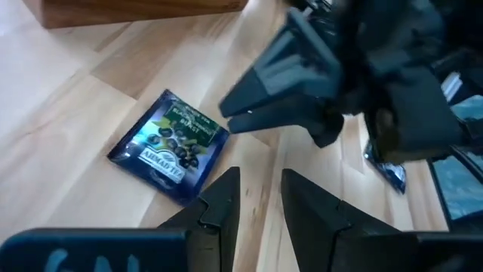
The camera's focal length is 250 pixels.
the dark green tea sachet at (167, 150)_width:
0.064 m
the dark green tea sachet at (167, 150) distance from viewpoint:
0.177 m
